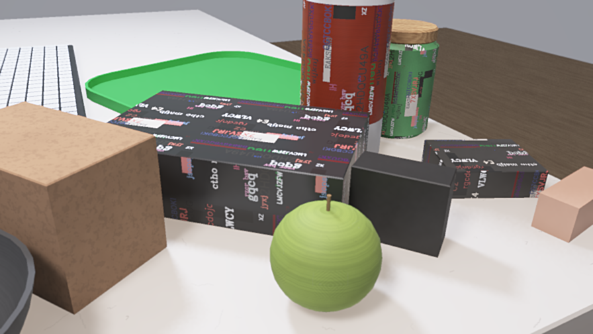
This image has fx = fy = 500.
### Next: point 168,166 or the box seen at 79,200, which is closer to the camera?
the box seen at 79,200

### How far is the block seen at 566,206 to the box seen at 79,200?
0.346 m

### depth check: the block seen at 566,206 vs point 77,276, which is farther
the block seen at 566,206

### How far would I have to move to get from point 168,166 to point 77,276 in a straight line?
0.114 m

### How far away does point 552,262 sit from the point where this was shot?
0.369 m

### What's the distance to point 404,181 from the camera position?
0.356 m

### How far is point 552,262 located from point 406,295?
0.122 m

